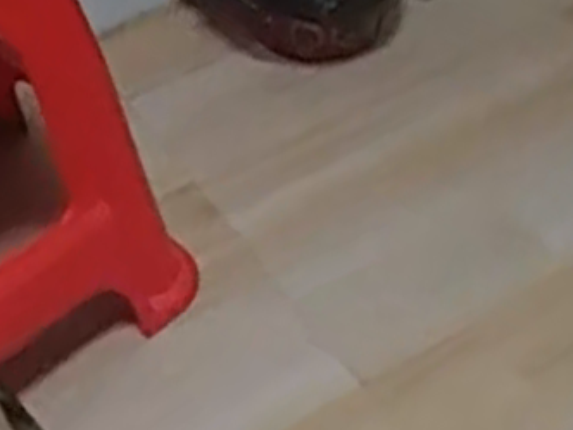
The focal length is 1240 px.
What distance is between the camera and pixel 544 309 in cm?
103.7

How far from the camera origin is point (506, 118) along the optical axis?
4.082ft

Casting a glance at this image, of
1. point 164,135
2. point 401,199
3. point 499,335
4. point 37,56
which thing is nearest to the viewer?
point 37,56

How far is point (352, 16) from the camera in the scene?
1.226 m

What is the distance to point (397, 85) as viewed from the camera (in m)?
1.281

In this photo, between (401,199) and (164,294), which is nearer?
(164,294)

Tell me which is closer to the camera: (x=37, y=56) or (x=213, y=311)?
(x=37, y=56)

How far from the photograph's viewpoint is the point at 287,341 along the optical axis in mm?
1053

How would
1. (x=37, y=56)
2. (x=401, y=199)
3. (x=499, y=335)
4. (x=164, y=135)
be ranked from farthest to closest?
(x=164, y=135) → (x=401, y=199) → (x=499, y=335) → (x=37, y=56)

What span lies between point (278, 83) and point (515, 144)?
0.843 ft

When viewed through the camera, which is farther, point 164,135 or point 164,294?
point 164,135

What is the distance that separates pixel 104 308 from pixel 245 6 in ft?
1.205

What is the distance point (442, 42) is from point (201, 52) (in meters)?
0.268

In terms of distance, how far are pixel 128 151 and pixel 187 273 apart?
147 mm

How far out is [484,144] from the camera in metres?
1.231

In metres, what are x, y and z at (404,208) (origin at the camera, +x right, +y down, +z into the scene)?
(0.115, -0.007, 1.196)

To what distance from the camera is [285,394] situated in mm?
1037

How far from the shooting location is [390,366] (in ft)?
3.287

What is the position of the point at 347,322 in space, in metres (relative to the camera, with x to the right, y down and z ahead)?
(0.052, 0.090, 1.044)

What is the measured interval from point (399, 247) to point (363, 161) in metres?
0.119

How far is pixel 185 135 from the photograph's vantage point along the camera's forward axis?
1.343 m

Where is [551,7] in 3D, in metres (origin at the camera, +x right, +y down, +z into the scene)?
(0.282, -0.220, 1.295)

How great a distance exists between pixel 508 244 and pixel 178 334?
308 millimetres
